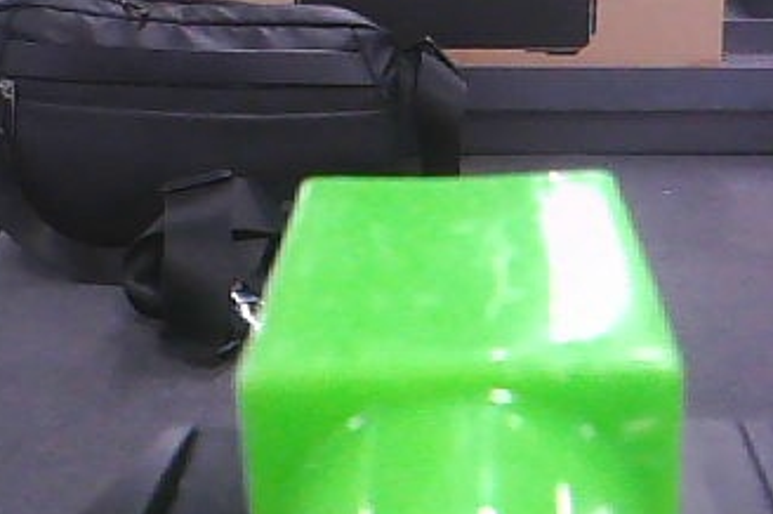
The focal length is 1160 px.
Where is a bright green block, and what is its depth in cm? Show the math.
Location: (460, 378)
Opposite edges: (247, 483), (676, 477)
Size in pixels = √((676 - 247)² + (483 - 477)²) = 429 px
True size ≈ 3.1 cm
Distance from the camera = focal length · true size / size in pixels = 1160 · 3.1 / 429 = 8.4 cm
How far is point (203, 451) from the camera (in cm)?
10.1
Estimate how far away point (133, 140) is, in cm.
75.4
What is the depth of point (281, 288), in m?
0.095
